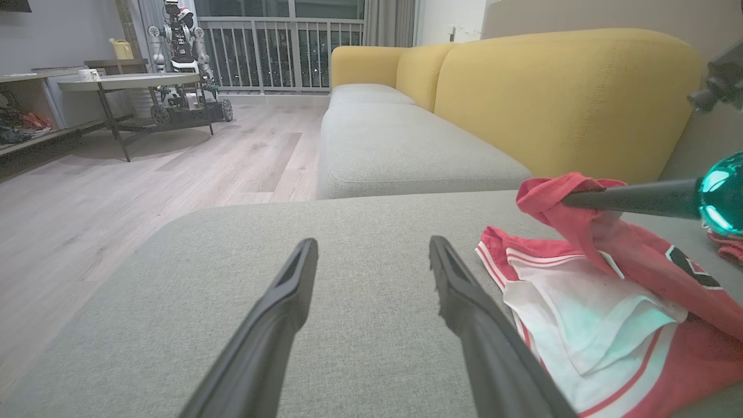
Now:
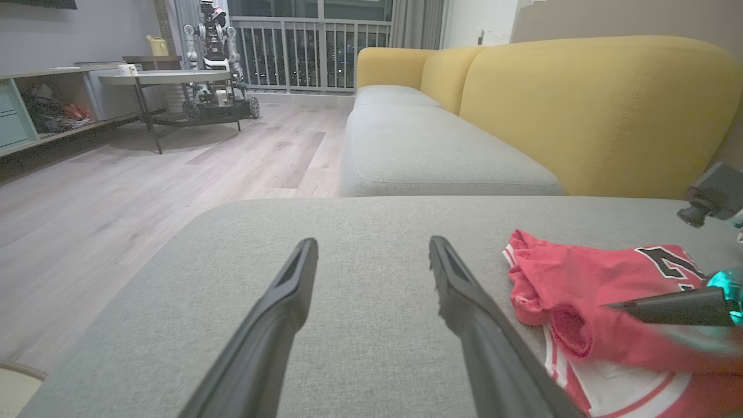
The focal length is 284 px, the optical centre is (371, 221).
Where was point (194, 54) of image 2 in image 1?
[160, 57]
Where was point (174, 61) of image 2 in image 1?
[140, 64]
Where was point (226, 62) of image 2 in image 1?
[195, 64]
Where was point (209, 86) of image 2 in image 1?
[178, 89]
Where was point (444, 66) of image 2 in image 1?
[418, 63]
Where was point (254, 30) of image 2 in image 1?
[224, 30]
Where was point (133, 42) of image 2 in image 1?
[94, 46]
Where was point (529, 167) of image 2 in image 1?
[503, 161]
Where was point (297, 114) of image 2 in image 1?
[272, 115]
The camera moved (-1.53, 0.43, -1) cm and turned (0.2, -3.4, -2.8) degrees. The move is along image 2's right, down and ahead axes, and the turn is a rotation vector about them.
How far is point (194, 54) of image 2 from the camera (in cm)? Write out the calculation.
In image 1: (160, 57)
Lens distortion: too large to triangulate
Depth: about 238.5 cm
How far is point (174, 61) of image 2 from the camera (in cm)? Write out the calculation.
In image 1: (140, 64)
Lens distortion: too large to triangulate
Depth: about 253.0 cm
